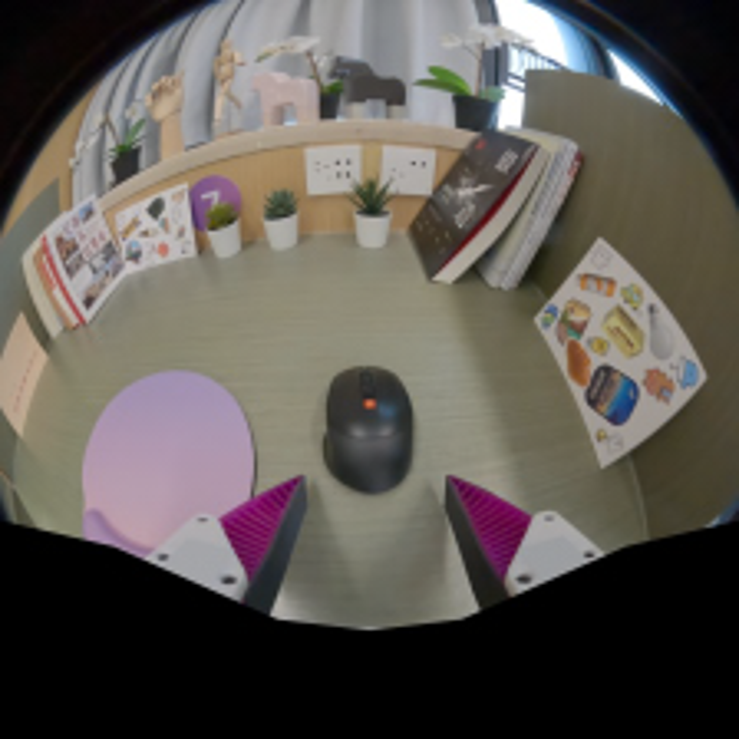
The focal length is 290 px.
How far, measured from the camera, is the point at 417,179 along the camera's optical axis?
40.0 cm

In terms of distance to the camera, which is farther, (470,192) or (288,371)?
(470,192)

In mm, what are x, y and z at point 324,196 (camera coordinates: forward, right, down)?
(419, -76, -289)

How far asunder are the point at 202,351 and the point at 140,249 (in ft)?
1.273

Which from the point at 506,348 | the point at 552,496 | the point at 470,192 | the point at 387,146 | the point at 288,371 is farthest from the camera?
the point at 387,146

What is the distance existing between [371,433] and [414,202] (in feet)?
1.377

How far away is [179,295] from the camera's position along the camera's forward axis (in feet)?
1.188

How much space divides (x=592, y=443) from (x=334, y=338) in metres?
0.293

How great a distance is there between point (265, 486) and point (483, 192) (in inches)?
15.66

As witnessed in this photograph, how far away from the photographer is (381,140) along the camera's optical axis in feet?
1.136

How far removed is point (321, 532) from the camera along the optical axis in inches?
7.01

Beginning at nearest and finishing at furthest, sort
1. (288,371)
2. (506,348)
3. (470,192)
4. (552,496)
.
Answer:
(552,496)
(288,371)
(506,348)
(470,192)

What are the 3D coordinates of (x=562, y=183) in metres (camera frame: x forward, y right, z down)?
(0.234, 0.236, -0.228)

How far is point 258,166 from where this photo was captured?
1.184 ft

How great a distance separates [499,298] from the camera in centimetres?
35.8

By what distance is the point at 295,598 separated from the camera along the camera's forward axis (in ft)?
0.470

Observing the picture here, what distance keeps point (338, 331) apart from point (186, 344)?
0.186 m

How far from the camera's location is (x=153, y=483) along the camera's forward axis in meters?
0.181

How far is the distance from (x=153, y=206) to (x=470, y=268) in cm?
59.2

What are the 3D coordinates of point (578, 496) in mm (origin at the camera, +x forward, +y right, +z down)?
(185, 185, 114)

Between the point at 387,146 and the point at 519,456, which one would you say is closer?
the point at 519,456

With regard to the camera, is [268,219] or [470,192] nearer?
[470,192]

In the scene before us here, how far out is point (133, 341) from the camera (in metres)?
0.298
